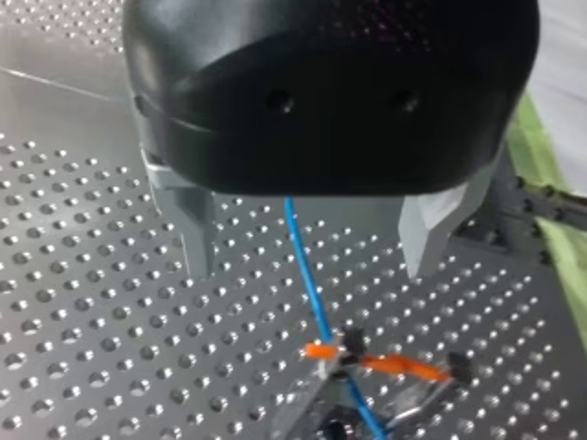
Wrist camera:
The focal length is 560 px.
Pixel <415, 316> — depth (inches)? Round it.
roughly 14 inches
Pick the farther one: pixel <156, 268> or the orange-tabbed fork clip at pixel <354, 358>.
pixel <156, 268>
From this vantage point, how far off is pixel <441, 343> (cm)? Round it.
roughly 35 centimetres
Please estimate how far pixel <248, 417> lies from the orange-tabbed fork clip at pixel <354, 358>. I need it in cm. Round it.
roughly 17 centimetres
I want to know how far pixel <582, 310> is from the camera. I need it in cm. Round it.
roughly 41 centimetres
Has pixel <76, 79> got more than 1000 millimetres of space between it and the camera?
no
